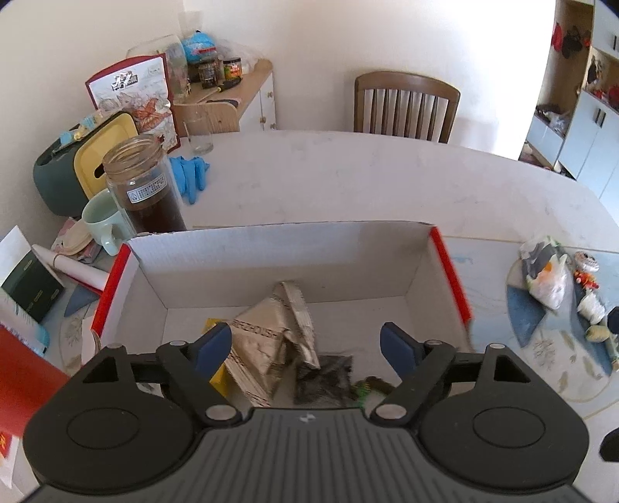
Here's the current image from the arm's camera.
From where the picture was taken, the spot at (x=366, y=283) is about 29 cm away.
Comparing the spot at (x=508, y=314) with the spot at (x=343, y=33), the nearer to the camera is the spot at (x=508, y=314).
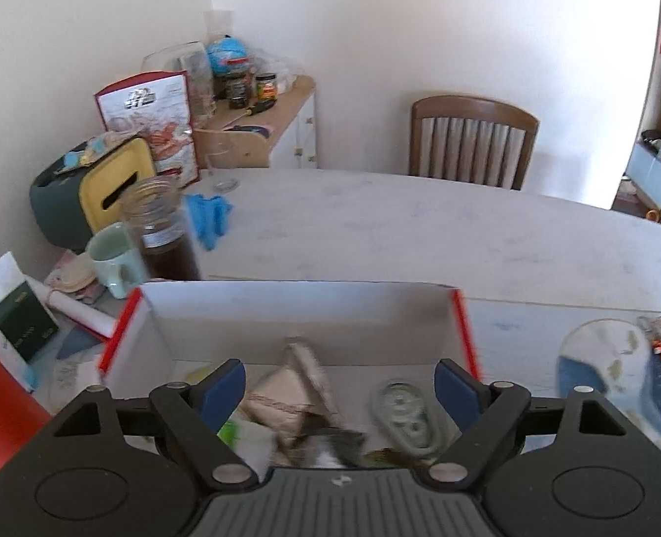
From where the picture was taken, the spot at (x=491, y=249) is about 50 cm away.
Comparing the spot at (x=266, y=276) with the spot at (x=286, y=384), the nearer to the camera is the spot at (x=286, y=384).
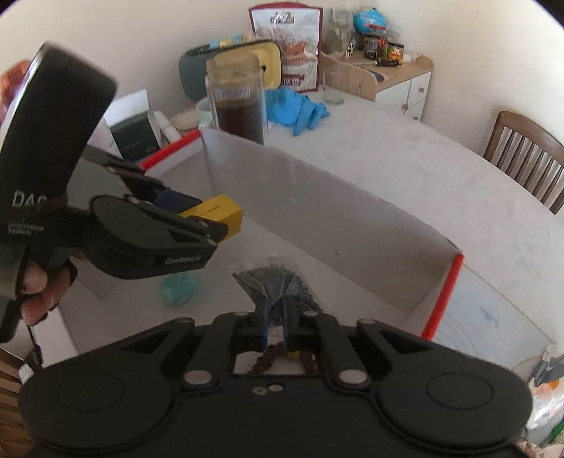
From where the picture was taken, the spot at (x=201, y=252) is about 14 cm away.
Comparing the spot at (x=235, y=169) with the spot at (x=424, y=307), the nearer to the camera is the spot at (x=424, y=307).
